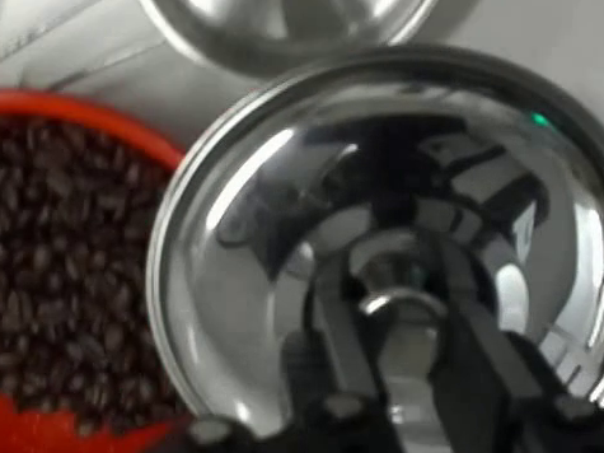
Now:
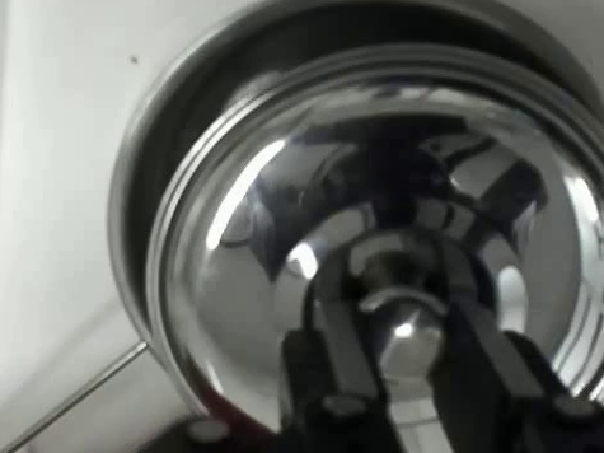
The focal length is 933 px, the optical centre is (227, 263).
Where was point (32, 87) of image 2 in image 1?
out of view
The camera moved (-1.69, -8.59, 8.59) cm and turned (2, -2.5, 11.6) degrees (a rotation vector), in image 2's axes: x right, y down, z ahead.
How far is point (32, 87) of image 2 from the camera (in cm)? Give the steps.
In image 1: out of view, so can't triangulate
Depth ≈ 19.5 cm
